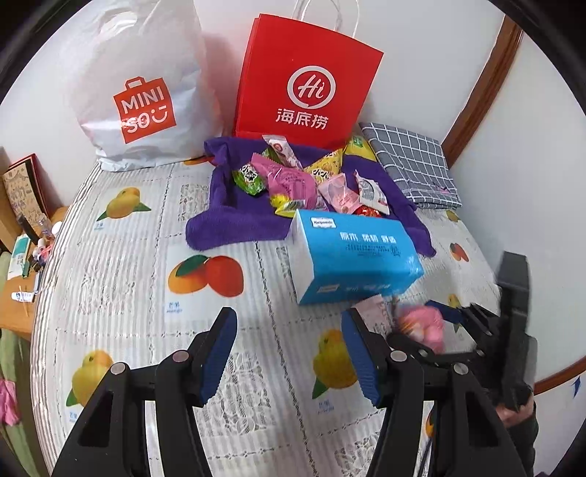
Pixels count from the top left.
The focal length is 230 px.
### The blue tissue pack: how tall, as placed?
6.0 centimeters.

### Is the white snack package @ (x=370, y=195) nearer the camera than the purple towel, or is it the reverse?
The purple towel.

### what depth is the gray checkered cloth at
50.2 centimeters.

